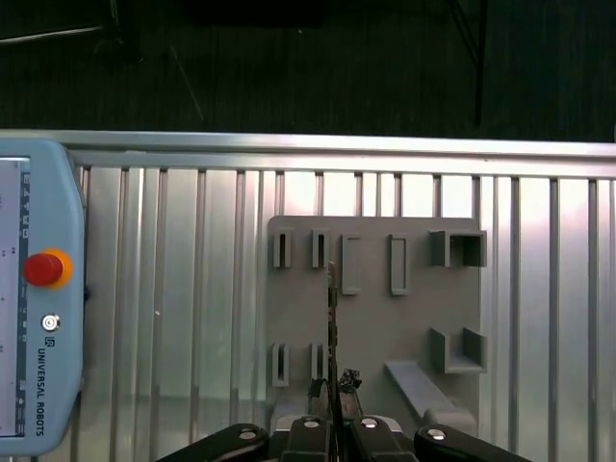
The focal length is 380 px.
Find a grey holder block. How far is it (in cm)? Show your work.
Pixel: (460, 353)
Opposite edges: (430, 351), (486, 351)
Size in pixels = 486 - 430 = 56 px
Physical size: about 5.0 cm
Distance = focal length * physical size / size in pixels = 380 * 5.0 / 56 = 33.9 cm
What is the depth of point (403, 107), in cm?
117.6
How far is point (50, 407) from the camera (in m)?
0.345
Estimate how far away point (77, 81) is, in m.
1.178
